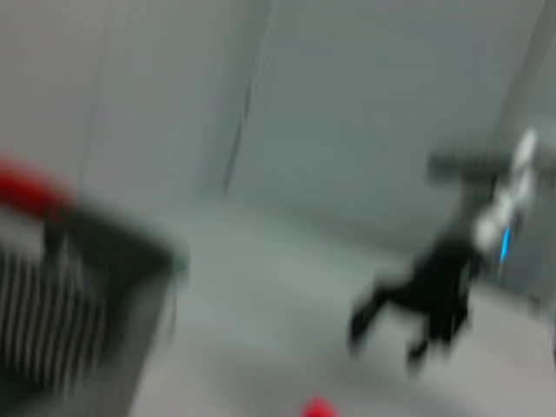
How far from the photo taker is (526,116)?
2.748 feet

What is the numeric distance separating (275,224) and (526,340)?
45.0 centimetres

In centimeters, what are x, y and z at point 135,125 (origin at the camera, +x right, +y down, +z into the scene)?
(-16.8, -10.6, 65.0)

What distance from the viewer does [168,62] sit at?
673mm

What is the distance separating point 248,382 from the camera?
0.555 m

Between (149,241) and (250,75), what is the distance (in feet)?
1.928

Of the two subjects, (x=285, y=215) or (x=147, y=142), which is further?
(x=285, y=215)

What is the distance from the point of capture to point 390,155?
2.923 ft

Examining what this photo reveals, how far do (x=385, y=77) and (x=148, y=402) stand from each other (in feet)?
2.056

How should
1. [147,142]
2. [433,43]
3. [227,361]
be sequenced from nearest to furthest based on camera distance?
1. [227,361]
2. [147,142]
3. [433,43]

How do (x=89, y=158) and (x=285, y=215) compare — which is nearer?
(x=89, y=158)

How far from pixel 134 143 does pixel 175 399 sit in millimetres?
316

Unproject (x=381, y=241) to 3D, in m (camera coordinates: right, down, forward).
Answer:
(0.191, 0.051, 0.925)

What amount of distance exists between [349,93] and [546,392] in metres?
0.529

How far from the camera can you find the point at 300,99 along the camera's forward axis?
920 millimetres

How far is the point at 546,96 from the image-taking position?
82.8 cm

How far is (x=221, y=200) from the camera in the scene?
973 millimetres

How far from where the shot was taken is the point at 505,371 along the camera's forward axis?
0.713 m

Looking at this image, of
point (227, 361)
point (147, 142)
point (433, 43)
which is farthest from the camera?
point (433, 43)

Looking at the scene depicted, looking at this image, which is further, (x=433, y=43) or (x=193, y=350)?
(x=433, y=43)

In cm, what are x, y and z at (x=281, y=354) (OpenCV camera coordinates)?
(1.1, 16.6, 62.0)

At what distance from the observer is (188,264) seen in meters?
0.778

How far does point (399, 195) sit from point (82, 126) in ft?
1.767
